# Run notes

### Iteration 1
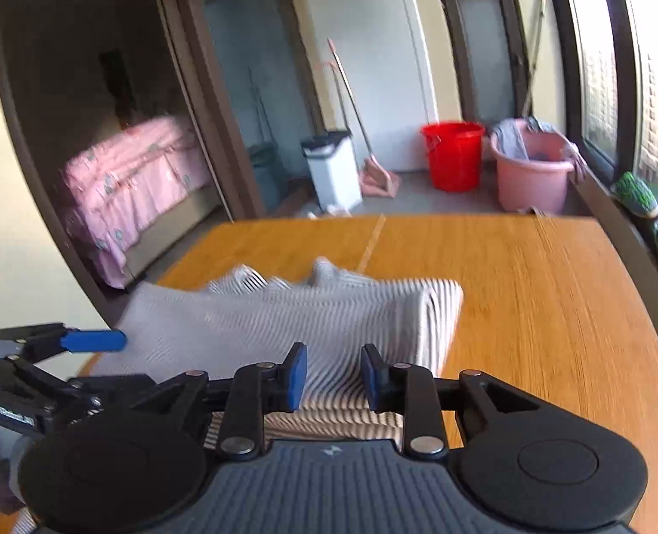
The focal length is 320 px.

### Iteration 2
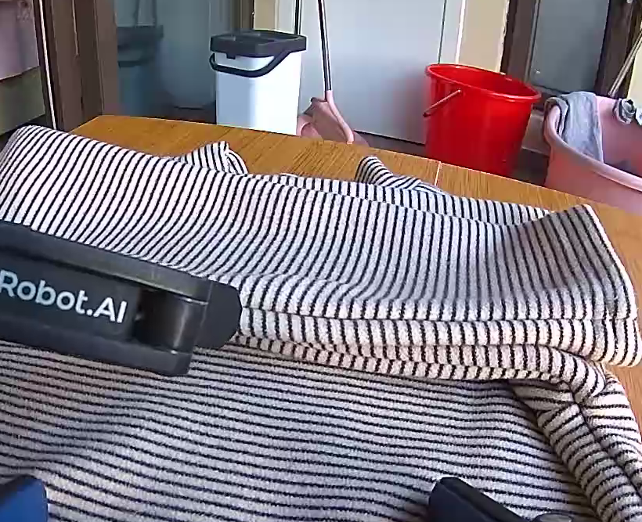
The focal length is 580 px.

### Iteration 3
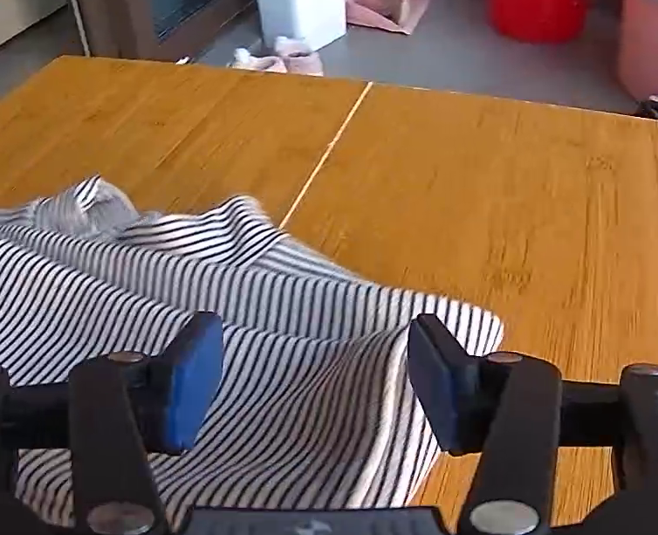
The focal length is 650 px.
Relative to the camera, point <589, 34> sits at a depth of one hundred sixty-one centimetres.
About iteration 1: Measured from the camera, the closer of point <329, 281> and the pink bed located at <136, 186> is point <329, 281>.
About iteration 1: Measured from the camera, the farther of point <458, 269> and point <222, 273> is point <222, 273>.
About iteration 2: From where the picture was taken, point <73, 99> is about one hundred twenty centimetres away.
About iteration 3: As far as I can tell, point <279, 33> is one hundred fifty-seven centimetres from the camera.
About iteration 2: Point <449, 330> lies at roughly fifteen centimetres from the camera.
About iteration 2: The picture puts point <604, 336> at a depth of fifteen centimetres.
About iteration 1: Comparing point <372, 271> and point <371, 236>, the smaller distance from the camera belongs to point <372, 271>.
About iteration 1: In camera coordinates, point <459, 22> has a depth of one hundred twenty-five centimetres.
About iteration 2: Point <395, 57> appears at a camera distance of one hundred eighty-six centimetres.
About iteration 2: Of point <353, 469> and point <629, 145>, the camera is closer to point <353, 469>.
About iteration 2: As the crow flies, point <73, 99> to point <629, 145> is one hundred fifty centimetres.
